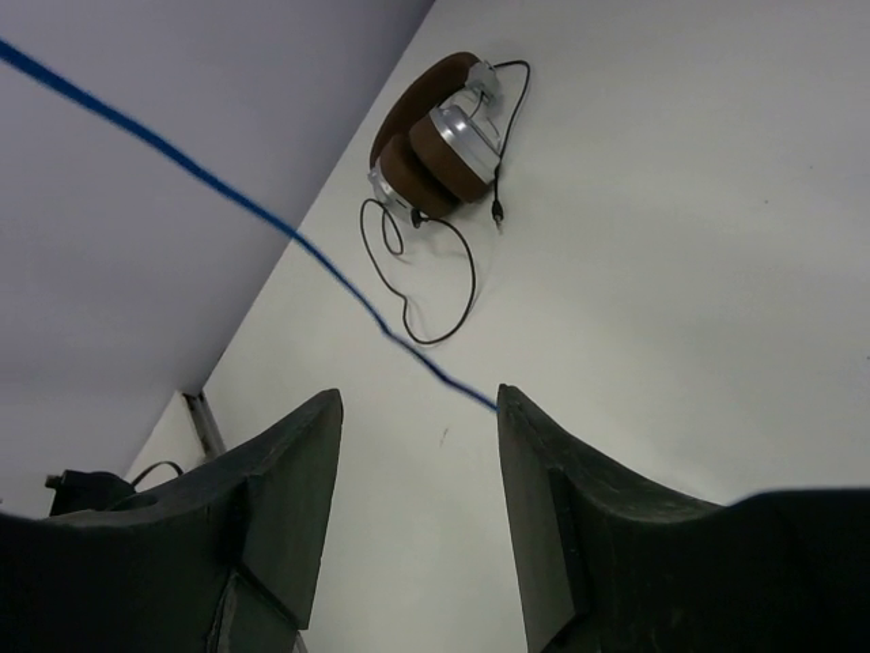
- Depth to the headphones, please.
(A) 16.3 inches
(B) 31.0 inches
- (A) 16.3 inches
